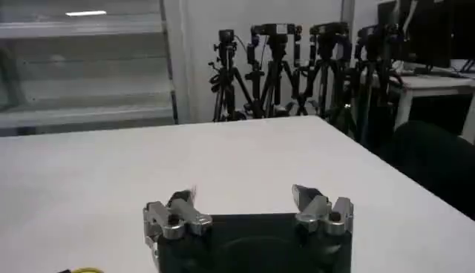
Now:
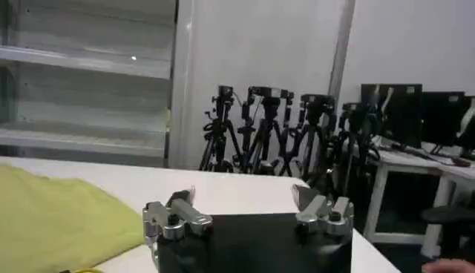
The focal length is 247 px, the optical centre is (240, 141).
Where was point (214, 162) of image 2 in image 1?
[226, 115]
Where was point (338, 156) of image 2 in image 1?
[356, 90]
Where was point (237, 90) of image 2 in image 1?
[238, 33]
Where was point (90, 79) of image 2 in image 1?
[84, 46]
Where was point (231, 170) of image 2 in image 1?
[245, 118]
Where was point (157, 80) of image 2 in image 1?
[151, 35]
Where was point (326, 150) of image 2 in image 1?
[343, 84]
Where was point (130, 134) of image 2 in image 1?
[138, 98]
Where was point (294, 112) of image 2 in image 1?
[304, 48]
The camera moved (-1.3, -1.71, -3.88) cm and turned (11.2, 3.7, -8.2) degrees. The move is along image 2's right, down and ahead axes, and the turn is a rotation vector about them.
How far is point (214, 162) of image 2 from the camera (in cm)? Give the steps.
Same point in image 1: (226, 115)
Lens distortion: small
Corrected for the turn = (226, 115) rotated by (-11.2, -3.7, 8.2) degrees = (210, 160)
Parallax in x = 210 − 214 = -4 px, too small to triangulate
Estimated depth ≈ 123.9 cm
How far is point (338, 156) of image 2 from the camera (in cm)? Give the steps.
Same point in image 1: (356, 90)
Lens distortion: small
Corrected for the turn = (356, 90) rotated by (-11.2, -3.7, 8.2) degrees = (338, 155)
Parallax in y = 155 − 156 = -1 px, too small to triangulate
Estimated depth ≈ 144.0 cm
